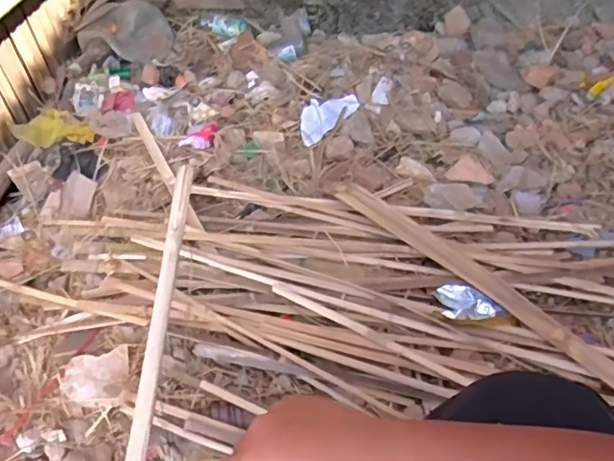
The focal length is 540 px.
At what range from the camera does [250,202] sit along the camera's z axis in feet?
3.565

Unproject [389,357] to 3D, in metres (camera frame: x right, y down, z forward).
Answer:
(0.130, 0.202, 0.865)

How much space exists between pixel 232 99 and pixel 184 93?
12.2 centimetres

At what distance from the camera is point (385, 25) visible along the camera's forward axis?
1.529 m

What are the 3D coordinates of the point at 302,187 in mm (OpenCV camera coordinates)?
(-10, -91, 1133)

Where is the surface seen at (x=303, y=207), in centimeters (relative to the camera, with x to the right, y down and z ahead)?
(-0.7, -4.4, 106.0)

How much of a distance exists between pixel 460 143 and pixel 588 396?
31.71 inches

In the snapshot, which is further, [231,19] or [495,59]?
[231,19]

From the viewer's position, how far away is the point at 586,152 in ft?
3.803

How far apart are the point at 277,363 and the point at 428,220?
0.410 meters

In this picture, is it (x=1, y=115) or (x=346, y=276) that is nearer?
(x=346, y=276)

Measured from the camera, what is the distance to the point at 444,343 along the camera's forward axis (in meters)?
0.880

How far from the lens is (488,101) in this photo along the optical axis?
1286 millimetres

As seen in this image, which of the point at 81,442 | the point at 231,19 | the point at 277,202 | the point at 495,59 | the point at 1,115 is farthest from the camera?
the point at 231,19

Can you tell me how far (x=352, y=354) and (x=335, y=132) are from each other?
1.802ft

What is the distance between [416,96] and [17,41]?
970mm

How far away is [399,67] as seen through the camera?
136.6 centimetres

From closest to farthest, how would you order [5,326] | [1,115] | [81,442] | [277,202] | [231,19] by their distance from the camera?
1. [81,442]
2. [5,326]
3. [277,202]
4. [1,115]
5. [231,19]

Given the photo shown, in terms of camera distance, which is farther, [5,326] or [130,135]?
[130,135]

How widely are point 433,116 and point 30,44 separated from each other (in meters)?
1.000

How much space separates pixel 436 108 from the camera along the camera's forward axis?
1.277 metres

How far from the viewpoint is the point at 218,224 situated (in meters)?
1.044

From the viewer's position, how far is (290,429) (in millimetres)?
375
